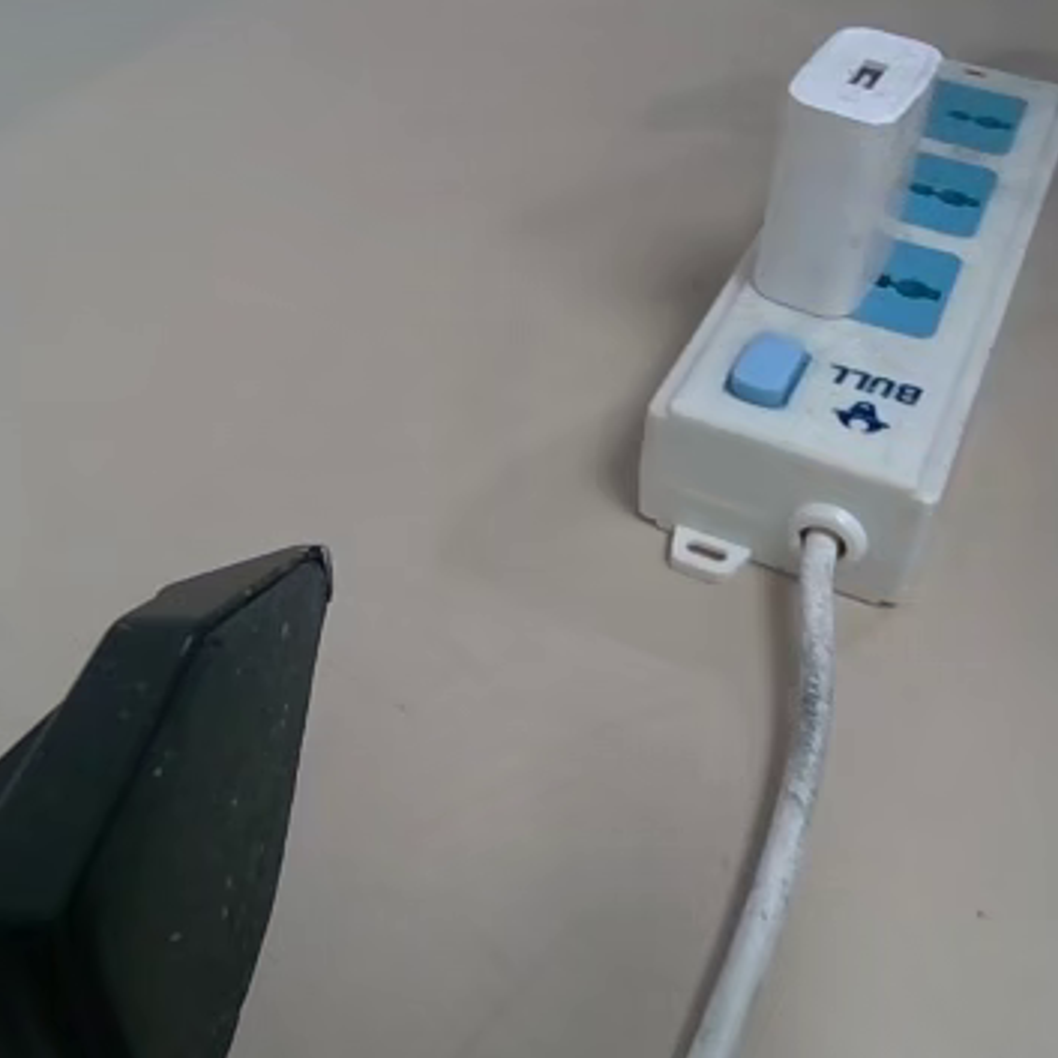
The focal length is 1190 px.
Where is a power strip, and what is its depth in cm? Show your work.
Location: (813, 412)
Opposite edges: (759, 560), (933, 52)
Size in pixels = sqrt((933 - 759)**2 + (560 - 52)**2) = 537 px
Actual size ~ 10.0 cm
Distance from the camera = focal length * actual size / size in pixels = 1190 * 10.0 / 537 = 22.2 cm
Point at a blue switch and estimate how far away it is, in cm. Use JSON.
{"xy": [771, 361], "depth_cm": 21.8}
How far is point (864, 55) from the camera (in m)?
0.22
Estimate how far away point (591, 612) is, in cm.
22.4
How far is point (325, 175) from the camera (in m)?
0.32
